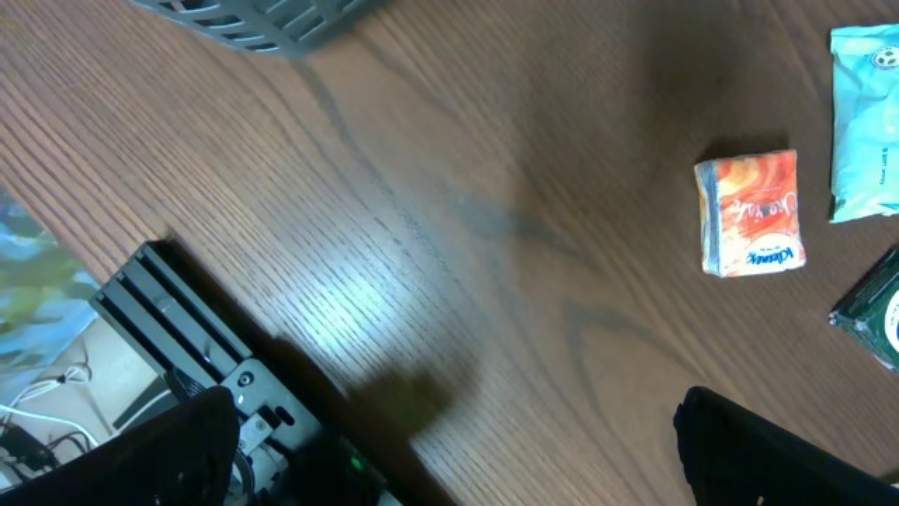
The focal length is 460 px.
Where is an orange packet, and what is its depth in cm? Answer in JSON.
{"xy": [750, 211], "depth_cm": 27.0}
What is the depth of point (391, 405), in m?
0.324
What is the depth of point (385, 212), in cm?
31.4
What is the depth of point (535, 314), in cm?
31.4
